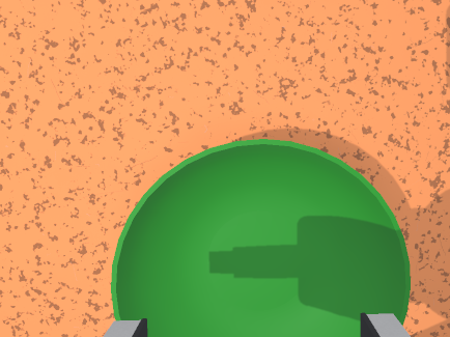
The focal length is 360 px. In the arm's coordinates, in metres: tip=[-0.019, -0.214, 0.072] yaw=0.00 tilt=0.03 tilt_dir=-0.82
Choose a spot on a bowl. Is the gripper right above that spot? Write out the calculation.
Bowl: at (259, 275)
Spot straight below the gripper: (250, 257)
Error right in the image ≈ 0.007 m
Error up in the image ≈ -0.013 m
Image right, in the arm's axes = (cos(yaw), sin(yaw)) = (cos(0.00), sin(0.00)) = (1.000, 0.000)
Image up, in the arm's axes = (-sin(yaw), cos(yaw)) = (0.000, 1.000)
Move = error right × image right + error up × image up = 0.007 × (1.000, 0.000) + (-0.013) × (0.000, 1.000) = (0.007, -0.013) m
Target = tip + move = (-0.019, -0.214) + (0.007, -0.013) = (-0.012, -0.227) m
Length of the move = √(0.007² + (-0.013)²) = 0.015 m
Lined up (within 0.02 m)? 0.015 < 0.02, so yes
